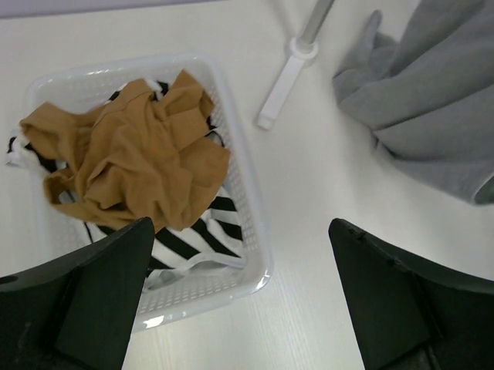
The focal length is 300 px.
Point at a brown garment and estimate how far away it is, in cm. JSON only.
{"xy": [141, 159], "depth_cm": 31.6}
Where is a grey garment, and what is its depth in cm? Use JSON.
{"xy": [421, 90], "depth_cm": 41.9}
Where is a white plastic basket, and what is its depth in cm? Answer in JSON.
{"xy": [78, 89], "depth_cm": 42.2}
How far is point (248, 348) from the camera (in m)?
0.44
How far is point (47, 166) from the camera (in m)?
0.36
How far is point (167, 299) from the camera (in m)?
0.38
